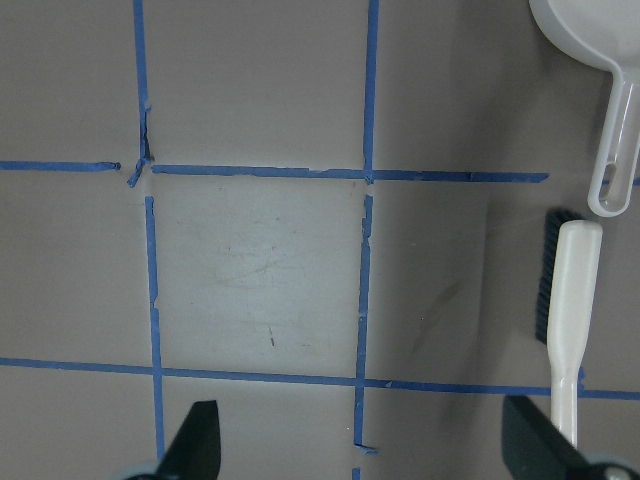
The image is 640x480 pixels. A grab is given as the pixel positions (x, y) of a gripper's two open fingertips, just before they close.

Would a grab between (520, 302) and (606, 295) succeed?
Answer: Yes

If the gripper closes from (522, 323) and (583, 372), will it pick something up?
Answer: Yes

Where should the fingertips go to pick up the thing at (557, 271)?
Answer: [[526, 333], [596, 296]]

